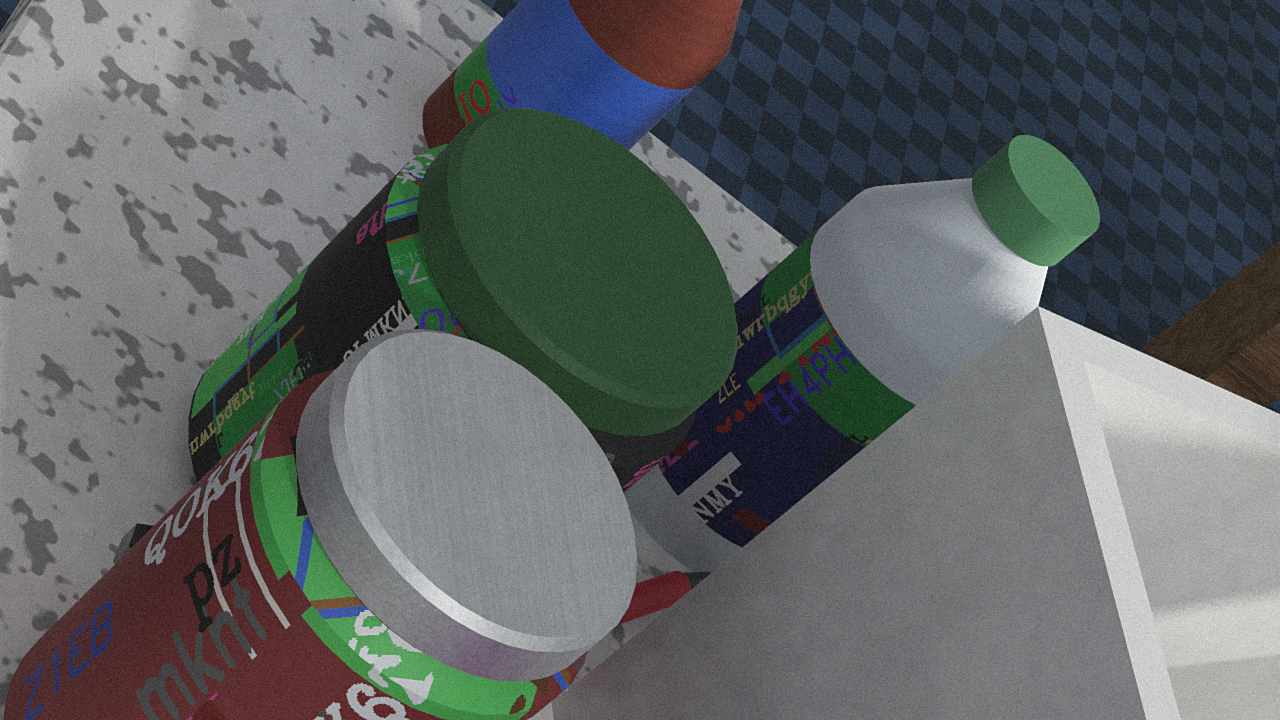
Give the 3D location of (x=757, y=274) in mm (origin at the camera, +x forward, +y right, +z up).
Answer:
(922, 34, 25)

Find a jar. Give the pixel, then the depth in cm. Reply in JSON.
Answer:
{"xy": [362, 559], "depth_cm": 57.0}

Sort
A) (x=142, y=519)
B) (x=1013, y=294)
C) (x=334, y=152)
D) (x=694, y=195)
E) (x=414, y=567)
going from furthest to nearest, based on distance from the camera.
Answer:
(x=694, y=195) > (x=334, y=152) > (x=1013, y=294) > (x=142, y=519) > (x=414, y=567)

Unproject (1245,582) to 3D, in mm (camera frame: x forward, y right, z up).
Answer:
(736, 140, -52)

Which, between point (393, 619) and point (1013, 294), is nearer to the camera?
point (393, 619)

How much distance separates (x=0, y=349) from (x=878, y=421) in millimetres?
215

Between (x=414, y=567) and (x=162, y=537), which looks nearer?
(x=414, y=567)

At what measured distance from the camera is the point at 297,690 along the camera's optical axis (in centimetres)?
58.5

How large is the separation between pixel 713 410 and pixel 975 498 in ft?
0.497

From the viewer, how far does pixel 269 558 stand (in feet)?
1.903

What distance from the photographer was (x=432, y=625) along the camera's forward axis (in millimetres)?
572

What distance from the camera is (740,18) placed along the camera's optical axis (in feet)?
9.417

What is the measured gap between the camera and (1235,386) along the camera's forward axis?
2645mm

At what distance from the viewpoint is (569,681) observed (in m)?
0.607

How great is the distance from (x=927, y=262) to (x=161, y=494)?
0.192 m

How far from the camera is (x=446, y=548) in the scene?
1.890ft

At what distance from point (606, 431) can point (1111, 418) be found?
10.8 centimetres

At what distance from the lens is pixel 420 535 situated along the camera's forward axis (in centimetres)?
57.4
